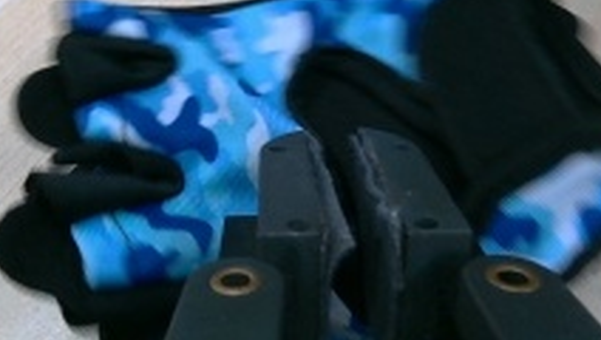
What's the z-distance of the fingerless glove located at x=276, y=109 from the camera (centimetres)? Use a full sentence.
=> The fingerless glove located at x=276, y=109 sits 10.1 cm from the camera.
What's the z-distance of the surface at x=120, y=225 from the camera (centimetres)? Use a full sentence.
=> The surface at x=120, y=225 sits 8.6 cm from the camera.
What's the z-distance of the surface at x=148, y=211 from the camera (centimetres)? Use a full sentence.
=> The surface at x=148, y=211 sits 8.8 cm from the camera.
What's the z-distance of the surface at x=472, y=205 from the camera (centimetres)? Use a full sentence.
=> The surface at x=472, y=205 sits 9.1 cm from the camera.
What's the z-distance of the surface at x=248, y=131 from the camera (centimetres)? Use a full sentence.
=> The surface at x=248, y=131 sits 9.7 cm from the camera.
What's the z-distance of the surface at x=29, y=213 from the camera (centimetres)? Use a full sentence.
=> The surface at x=29, y=213 sits 8.5 cm from the camera.
